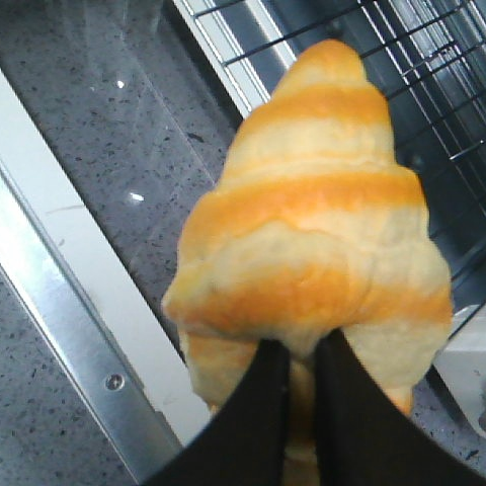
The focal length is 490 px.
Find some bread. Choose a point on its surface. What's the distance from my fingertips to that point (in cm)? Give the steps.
Where the fingertips would meet: at (307, 367), depth ≈ 11.7 cm
Bread: at (308, 243), depth ≈ 10.7 cm
Ahead = object depth - fingertip depth = 10.7 - 11.7 = -1.0 cm
Right of the fingertips ≈ 0.0 cm
Down from the fingertips ≈ -2.9 cm
Distance = sqrt(ahead^2 + right^2 + down^2) = sqrt((-1.0)^2 + 0.0^2 + (-2.9)^2) = 3.1 cm
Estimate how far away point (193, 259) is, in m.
0.117
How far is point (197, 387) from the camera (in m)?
0.118
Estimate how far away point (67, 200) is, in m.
0.204
